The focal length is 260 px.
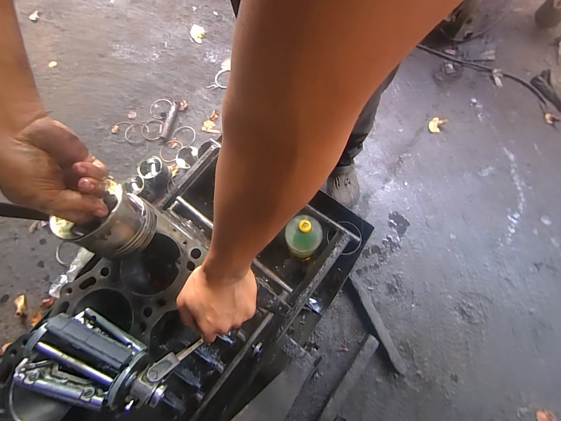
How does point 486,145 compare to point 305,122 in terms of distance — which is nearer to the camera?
point 305,122

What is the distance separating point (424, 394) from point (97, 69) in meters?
1.793

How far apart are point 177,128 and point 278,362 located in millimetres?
963

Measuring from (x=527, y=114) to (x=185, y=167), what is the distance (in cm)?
134.9

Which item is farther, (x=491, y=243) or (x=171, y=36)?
(x=171, y=36)

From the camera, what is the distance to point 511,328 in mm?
815

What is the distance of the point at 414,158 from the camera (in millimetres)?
990

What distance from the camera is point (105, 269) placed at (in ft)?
1.300

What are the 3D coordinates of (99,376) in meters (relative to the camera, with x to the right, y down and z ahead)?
(-0.213, 0.195, 0.305)

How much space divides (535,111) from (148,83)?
1.603 metres

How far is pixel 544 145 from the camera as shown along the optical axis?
979 millimetres

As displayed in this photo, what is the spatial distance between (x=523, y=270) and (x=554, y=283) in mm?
95

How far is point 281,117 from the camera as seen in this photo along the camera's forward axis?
5.23 inches

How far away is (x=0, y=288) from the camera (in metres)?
0.928

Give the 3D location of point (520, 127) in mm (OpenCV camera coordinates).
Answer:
(949, -327, 1027)

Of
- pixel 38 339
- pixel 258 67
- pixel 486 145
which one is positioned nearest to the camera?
pixel 258 67

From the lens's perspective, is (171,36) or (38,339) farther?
(171,36)

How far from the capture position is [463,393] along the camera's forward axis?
77.2cm

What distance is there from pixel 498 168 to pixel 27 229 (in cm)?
176.6

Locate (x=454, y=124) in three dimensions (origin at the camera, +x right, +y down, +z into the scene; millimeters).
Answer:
(688, -339, 1028)

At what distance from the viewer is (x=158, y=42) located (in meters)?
1.213

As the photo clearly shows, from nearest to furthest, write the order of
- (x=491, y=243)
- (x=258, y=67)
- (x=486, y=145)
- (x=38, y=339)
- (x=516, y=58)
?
(x=258, y=67) → (x=38, y=339) → (x=491, y=243) → (x=486, y=145) → (x=516, y=58)

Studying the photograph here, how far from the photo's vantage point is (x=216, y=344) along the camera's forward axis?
0.543m
